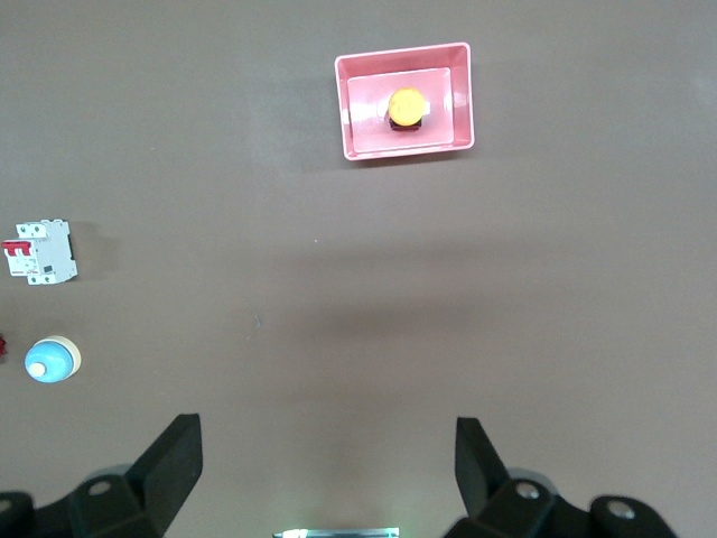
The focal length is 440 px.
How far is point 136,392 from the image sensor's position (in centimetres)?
62.1

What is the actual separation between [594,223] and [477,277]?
0.540ft

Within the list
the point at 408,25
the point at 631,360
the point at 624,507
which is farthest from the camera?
the point at 631,360

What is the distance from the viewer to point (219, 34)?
52.0cm

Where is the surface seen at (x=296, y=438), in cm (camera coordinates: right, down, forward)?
(-9.5, 24.5, 63.1)

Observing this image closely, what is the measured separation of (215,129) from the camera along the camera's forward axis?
543 mm

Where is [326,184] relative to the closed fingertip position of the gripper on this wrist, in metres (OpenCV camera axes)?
(-0.034, -0.170, 0.392)

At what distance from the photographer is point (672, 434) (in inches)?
24.43

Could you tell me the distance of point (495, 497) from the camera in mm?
105

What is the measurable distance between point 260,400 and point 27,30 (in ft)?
1.812

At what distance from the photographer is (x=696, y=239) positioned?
0.562m

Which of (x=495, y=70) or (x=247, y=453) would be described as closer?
(x=495, y=70)

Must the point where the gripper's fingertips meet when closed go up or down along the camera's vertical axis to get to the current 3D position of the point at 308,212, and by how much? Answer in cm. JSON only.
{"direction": "up", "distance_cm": 13.5}

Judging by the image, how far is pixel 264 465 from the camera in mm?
641

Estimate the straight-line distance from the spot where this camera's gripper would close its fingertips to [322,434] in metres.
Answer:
0.500

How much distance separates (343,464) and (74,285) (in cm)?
45.6

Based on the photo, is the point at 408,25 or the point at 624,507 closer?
the point at 624,507

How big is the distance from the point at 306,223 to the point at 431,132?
0.643 ft

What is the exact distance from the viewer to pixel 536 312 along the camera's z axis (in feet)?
1.920

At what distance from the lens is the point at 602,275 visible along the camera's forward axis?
0.574 meters

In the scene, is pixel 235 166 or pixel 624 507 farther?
pixel 235 166

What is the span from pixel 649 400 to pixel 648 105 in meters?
0.400

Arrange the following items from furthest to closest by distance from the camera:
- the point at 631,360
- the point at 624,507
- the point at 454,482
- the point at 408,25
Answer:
the point at 454,482 → the point at 631,360 → the point at 408,25 → the point at 624,507

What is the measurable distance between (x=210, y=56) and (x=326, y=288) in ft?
1.058

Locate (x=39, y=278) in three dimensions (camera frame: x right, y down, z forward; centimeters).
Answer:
(-40.0, 1.0, 53.3)

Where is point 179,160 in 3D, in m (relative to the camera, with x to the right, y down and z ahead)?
(-0.232, -0.141, 0.552)

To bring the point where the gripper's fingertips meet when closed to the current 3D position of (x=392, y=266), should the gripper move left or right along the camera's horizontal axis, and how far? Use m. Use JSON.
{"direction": "right", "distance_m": 0.052}
